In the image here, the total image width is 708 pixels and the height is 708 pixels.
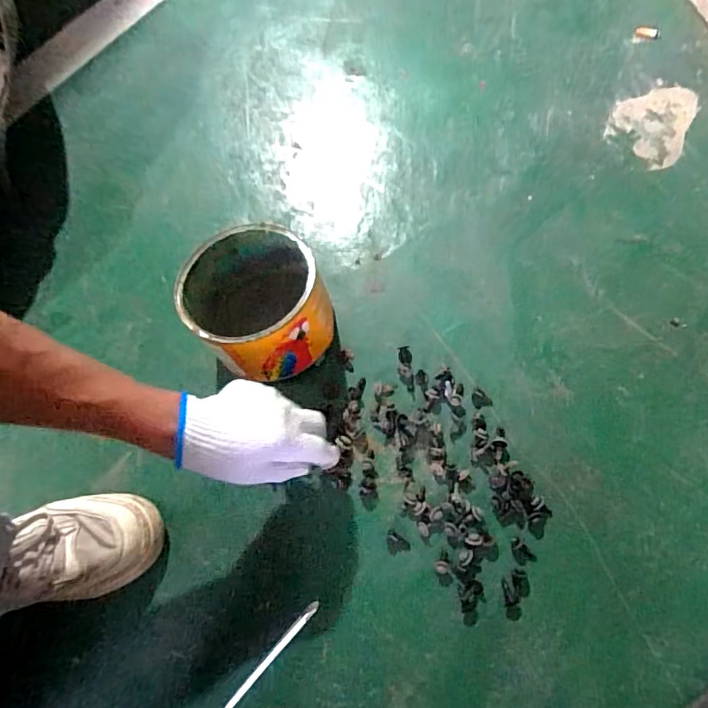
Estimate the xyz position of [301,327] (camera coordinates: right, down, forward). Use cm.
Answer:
(-5.2, -2.6, 54.8)

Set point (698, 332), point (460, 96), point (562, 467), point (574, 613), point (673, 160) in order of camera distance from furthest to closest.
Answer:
point (460, 96), point (673, 160), point (698, 332), point (562, 467), point (574, 613)

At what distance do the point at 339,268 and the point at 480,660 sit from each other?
48.2 centimetres

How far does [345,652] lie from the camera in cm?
47.2

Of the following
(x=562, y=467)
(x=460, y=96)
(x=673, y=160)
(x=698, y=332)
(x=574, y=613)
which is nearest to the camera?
(x=574, y=613)

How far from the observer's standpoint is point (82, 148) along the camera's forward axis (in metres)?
0.839

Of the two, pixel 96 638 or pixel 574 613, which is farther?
pixel 96 638

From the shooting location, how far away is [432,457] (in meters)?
0.543

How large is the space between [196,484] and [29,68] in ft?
2.566

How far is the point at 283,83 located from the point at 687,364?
722mm

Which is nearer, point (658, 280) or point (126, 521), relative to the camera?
point (126, 521)

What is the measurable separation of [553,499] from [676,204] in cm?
44.2

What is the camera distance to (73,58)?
0.932 meters

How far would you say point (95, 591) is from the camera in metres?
0.514

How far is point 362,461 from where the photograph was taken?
0.551m

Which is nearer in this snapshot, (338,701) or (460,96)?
(338,701)

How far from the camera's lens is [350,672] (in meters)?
0.465

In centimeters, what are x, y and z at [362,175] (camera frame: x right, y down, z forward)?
(1.8, -25.0, 73.7)

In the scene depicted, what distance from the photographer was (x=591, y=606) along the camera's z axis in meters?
0.458

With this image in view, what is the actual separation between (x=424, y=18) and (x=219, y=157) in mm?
438

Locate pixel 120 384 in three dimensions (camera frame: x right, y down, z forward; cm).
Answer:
(-18.9, 2.8, 43.3)

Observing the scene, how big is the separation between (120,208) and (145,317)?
204 mm

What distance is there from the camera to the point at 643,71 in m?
0.750
